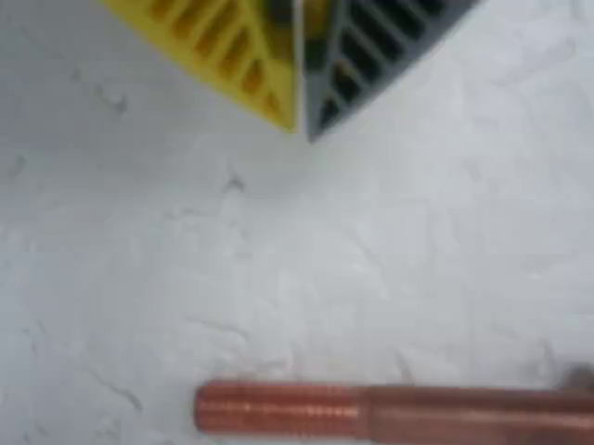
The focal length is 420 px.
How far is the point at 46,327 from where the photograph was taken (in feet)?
0.509

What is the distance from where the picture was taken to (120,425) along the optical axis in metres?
0.146

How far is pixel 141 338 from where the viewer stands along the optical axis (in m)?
0.153

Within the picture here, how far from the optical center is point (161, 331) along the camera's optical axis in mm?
153

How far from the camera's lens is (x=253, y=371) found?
149 millimetres

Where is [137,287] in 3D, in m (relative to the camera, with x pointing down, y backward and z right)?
(0.026, -0.157, -0.055)

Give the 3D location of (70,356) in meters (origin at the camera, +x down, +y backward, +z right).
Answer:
(0.050, -0.153, -0.078)

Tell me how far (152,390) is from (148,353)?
13mm

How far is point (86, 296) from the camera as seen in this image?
0.516 feet

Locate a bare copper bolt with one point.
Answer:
(371, 412)

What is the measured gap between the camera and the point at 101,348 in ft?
0.501

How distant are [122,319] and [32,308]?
0.112 ft

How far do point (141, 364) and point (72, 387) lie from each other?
0.025 metres

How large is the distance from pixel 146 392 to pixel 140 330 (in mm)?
21

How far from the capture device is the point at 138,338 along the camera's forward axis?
6.03 inches
